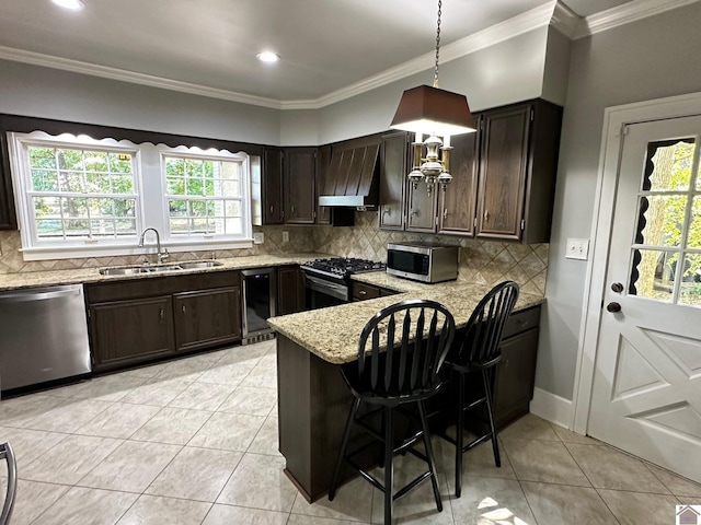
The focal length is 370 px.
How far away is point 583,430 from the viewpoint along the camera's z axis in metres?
2.51

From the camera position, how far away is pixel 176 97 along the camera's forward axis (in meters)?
3.68

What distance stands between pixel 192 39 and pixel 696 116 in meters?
3.16

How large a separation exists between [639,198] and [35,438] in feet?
13.2

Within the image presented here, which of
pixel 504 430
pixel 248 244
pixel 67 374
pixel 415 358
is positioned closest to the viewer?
pixel 415 358

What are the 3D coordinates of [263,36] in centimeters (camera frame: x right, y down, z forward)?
(-61, -159, 261)

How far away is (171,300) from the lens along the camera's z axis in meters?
3.47

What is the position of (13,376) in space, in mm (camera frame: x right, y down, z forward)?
(-2572, 874, 2838)

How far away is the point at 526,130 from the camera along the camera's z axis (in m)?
2.36

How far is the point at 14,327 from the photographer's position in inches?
110

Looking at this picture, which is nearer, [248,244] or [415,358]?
[415,358]

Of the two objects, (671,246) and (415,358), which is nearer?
(415,358)

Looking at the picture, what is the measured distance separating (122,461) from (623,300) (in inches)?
124

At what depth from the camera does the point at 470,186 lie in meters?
2.70

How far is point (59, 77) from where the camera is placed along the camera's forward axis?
312 cm

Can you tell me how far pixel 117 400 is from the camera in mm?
2838

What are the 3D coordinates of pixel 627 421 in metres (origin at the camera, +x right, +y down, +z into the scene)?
(1.73, 1.00, 2.32)

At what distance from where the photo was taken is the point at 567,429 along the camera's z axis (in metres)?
2.57

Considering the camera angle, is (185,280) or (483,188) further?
(185,280)

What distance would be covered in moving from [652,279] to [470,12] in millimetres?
1929

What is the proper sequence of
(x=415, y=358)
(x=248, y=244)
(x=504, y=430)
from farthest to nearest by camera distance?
(x=248, y=244)
(x=504, y=430)
(x=415, y=358)

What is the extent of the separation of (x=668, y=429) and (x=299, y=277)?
3251mm

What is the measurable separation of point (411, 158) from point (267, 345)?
243cm
